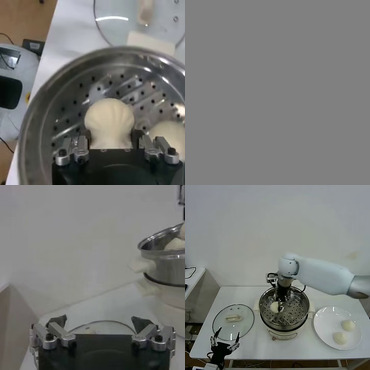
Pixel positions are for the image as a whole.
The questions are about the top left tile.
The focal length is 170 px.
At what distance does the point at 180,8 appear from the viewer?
1.505ft

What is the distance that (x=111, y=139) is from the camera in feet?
0.709

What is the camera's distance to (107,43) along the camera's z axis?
1.518 feet

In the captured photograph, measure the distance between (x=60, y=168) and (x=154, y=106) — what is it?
21.3cm

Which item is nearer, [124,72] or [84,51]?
[124,72]

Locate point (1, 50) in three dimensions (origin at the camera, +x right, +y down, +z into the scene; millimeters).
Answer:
(-548, -255, 1035)

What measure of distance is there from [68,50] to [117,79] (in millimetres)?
222

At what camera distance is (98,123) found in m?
0.228

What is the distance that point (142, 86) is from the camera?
30.1 centimetres

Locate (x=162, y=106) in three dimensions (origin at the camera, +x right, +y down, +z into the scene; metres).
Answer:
(0.128, 0.026, 0.295)

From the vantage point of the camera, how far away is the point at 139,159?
0.475ft

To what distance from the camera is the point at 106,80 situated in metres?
0.305

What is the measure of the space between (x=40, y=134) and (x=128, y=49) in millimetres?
202

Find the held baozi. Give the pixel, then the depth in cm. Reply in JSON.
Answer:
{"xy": [109, 117], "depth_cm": 22.8}

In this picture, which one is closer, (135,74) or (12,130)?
(135,74)

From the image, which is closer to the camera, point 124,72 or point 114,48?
point 114,48

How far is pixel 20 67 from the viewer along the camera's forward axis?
0.984 metres

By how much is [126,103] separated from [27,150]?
17.8 cm
